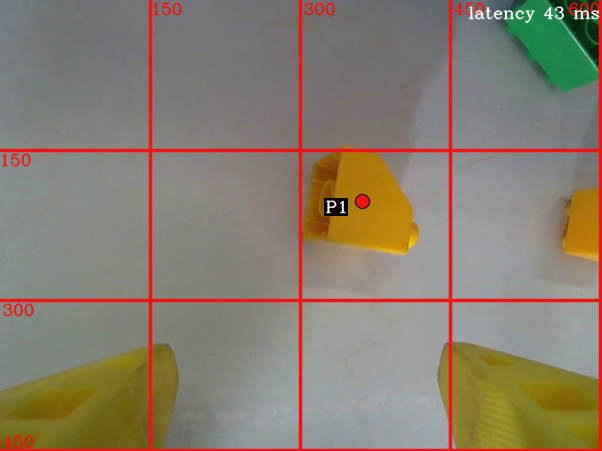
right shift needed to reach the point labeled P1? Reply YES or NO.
YES
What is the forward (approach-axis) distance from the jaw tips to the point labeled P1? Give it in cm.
~4.2 cm
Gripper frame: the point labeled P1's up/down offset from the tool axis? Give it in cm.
2.7 cm up
